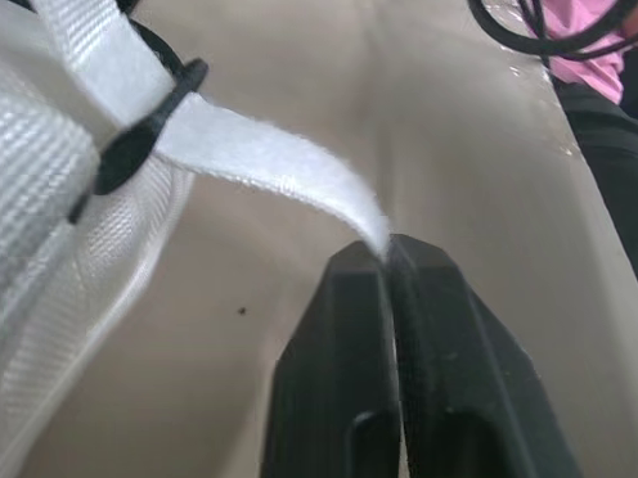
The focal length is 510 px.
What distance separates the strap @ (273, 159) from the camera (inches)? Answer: 2.9
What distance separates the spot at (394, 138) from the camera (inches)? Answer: 7.1
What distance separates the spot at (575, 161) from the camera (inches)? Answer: 8.6
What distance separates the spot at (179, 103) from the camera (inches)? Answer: 3.1
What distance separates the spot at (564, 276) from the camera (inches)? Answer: 6.4
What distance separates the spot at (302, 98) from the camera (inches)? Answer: 6.9
